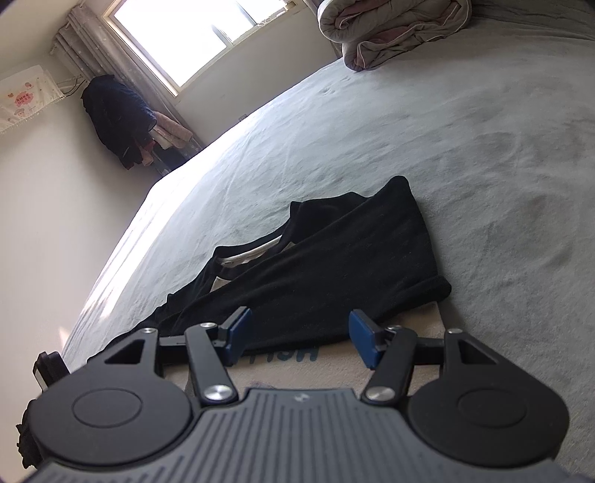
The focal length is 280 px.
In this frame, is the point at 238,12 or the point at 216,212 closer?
the point at 216,212

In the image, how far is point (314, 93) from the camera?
0.833m

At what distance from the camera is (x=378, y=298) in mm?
207

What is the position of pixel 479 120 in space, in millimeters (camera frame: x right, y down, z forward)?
(228, -160, 270)

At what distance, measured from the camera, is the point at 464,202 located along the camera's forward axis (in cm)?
22.2

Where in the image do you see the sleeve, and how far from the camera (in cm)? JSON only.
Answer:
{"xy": [427, 290], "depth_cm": 17.4}

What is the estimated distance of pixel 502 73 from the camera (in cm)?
29.2

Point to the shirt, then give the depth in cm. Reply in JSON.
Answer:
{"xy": [334, 268], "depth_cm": 26.4}

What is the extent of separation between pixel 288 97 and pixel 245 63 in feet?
4.619

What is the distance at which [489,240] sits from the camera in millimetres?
184

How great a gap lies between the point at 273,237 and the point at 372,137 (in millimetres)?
218

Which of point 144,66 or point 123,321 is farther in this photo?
point 144,66

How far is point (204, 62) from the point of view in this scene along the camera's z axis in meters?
2.038

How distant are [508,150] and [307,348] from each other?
28.5cm

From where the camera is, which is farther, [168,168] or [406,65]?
[168,168]

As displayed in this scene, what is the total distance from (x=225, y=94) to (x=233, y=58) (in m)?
0.351

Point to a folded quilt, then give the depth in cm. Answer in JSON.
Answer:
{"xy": [391, 33], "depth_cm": 61.8}

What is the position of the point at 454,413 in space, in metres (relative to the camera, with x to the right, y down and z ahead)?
(0.034, 0.036, 0.045)

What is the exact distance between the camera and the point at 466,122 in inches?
11.11

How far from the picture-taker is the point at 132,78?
1871mm
